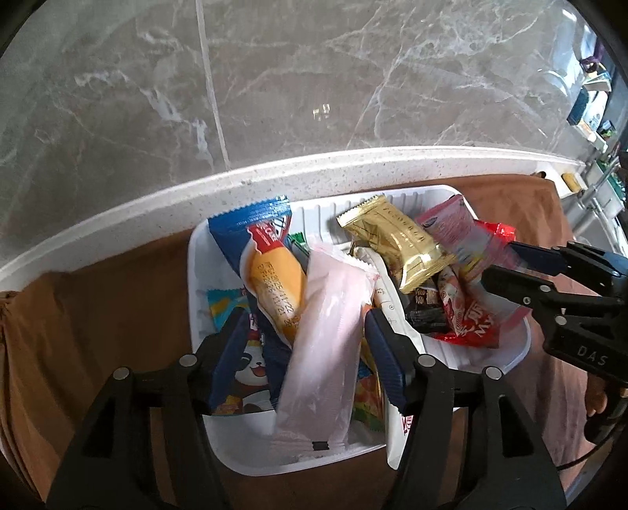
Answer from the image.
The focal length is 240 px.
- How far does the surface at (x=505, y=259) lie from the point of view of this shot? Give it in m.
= 0.158
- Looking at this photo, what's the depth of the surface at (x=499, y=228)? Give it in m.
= 0.181
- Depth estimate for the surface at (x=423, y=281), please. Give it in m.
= 0.166
